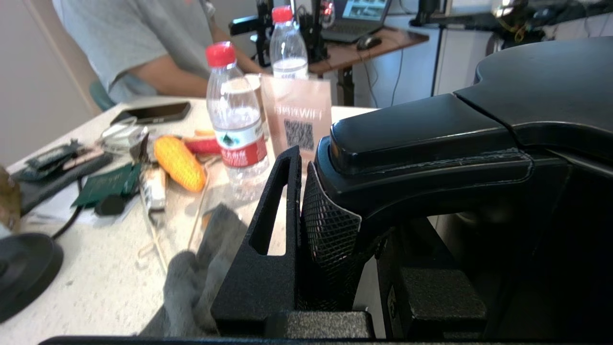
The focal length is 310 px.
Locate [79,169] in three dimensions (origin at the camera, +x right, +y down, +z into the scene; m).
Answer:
(-0.397, -0.012, 0.533)

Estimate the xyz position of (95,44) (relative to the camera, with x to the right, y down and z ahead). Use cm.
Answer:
(-50.4, -31.5, 72.7)

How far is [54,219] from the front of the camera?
0.455 m

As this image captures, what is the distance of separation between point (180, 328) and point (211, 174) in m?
0.294

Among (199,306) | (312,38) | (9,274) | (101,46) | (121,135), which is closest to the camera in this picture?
(199,306)

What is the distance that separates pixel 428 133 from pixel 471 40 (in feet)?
5.763

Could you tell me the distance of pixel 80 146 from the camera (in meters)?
0.607

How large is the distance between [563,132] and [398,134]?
0.115ft

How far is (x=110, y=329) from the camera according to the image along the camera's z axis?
1.029ft

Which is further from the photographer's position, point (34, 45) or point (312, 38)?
point (34, 45)

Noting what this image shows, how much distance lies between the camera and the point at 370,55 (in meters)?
1.094

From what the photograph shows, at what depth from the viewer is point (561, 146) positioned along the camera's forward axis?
6.9 centimetres

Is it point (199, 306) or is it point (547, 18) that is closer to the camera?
point (199, 306)

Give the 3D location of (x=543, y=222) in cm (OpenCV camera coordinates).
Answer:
(5.8, 1.1, 7.5)

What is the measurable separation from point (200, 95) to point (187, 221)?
517mm

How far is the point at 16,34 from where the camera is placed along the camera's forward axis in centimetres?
140.4

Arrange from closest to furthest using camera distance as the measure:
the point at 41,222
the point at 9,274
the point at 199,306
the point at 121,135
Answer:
the point at 199,306 < the point at 9,274 < the point at 41,222 < the point at 121,135

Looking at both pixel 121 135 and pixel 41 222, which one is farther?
pixel 121 135

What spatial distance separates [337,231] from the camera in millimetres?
79

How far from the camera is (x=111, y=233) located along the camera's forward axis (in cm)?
42.5

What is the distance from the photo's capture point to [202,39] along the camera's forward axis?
88.8 centimetres

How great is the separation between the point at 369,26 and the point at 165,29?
33.21 inches

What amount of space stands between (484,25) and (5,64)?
2042 millimetres
